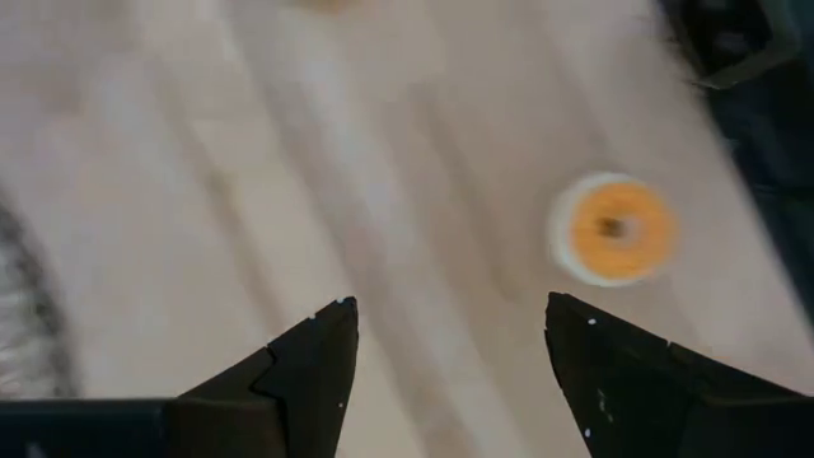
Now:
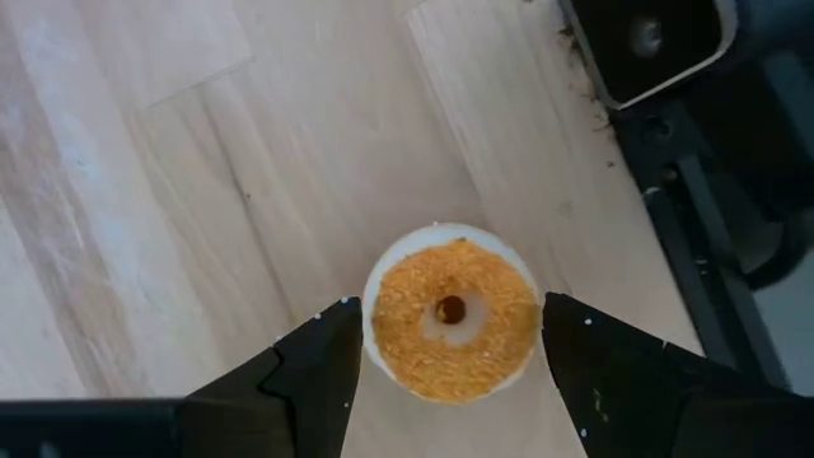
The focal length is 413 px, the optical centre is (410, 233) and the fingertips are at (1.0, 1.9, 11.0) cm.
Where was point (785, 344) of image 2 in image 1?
out of view
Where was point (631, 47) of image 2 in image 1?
[715, 43]
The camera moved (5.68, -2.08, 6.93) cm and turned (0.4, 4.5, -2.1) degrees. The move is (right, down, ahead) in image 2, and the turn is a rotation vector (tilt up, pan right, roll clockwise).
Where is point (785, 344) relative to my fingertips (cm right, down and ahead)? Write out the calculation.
Match in image 1: out of view, so can't triangulate
Estimated depth: about 11.4 cm
Right of the camera: about 10.5 cm
Down from the camera: about 3.1 cm
Offset = (right, down, depth) - fingertips = (10.5, 3.1, 11.4) - (1.0, 1.9, 11.0) = (9.5, 1.2, 0.4) cm
Between the fingers? no
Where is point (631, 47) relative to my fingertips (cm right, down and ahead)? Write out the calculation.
Match in image 1: (715, 43)
Lens distortion: too large to triangulate
Estimated depth: about 9.2 cm
Right of the camera = (x - centre x) * depth / focal length = (631 - 410) * 9.2 / 413 = 4.9 cm
Down from the camera = (y - centre y) * depth / focal length = (47 - 233) * 9.2 / 413 = -4.1 cm
Offset = (right, down, depth) - fingertips = (4.9, -4.1, 9.2) - (1.0, 1.9, 11.0) = (3.9, -6.0, -1.8) cm
Between the fingers? no
